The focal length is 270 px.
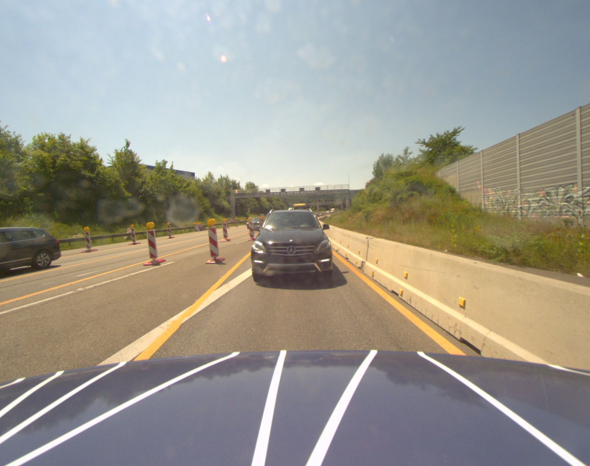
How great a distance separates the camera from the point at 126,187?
1414 inches

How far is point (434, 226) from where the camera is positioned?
60.5ft

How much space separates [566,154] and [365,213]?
15206 mm

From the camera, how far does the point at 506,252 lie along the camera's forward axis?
26.1 feet

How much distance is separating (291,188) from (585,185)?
48.9 meters

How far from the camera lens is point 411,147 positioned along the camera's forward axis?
37.9m

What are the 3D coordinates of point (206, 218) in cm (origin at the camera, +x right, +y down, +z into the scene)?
(-1731, -292, 5093)

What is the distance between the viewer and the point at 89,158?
30.0 meters

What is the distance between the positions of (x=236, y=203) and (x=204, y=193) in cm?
1369

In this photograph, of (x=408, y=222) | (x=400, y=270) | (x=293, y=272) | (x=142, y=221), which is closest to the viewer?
(x=400, y=270)

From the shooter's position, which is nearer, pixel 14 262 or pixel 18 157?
pixel 14 262

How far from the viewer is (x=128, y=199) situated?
109 feet

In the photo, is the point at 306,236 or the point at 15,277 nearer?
the point at 306,236

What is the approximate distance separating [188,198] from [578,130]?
1819 inches

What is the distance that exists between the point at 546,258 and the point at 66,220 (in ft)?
111

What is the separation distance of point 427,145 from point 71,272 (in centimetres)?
4094

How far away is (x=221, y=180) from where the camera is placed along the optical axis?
2924 inches

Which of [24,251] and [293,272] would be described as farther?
[24,251]

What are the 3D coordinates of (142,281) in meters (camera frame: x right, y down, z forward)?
(-4.36, 1.35, 7.52)

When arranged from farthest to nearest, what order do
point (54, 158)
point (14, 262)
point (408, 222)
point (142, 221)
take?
point (142, 221) > point (54, 158) > point (408, 222) > point (14, 262)

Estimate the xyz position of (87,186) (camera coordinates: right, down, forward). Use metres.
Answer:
(-23.06, -5.16, 28.40)

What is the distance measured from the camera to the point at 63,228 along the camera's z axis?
23230 millimetres

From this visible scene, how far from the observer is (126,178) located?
120 ft
